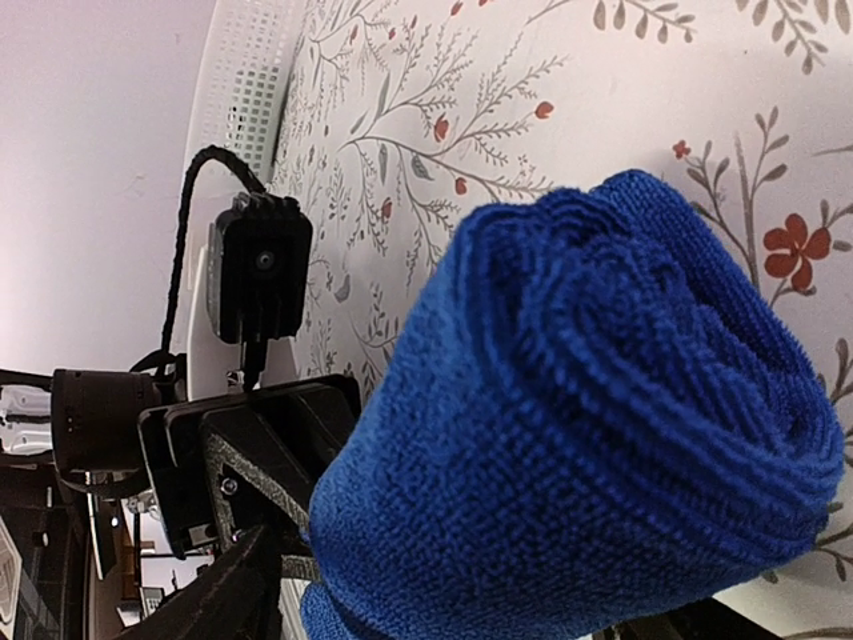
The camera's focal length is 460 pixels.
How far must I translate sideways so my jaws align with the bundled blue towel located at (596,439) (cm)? Right 1.6 cm.
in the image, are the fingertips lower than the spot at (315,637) No.
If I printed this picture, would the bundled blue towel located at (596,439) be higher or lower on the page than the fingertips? Higher.
